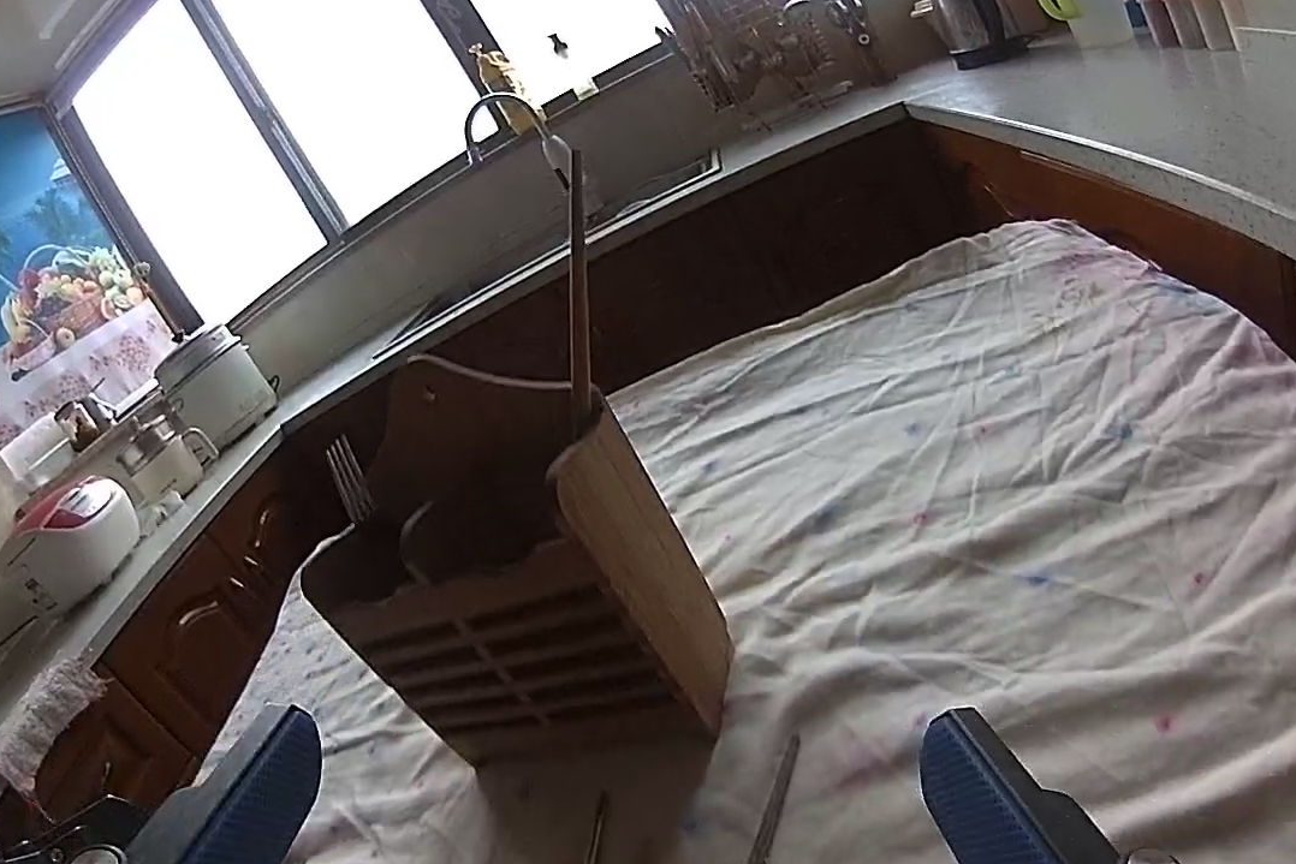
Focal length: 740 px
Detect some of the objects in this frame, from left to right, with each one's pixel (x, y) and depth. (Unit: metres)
- white rice cooker: [210, 379]; 1.717 m
- metal fork: [349, 478]; 0.347 m
- knife rack: [518, 574]; 0.272 m

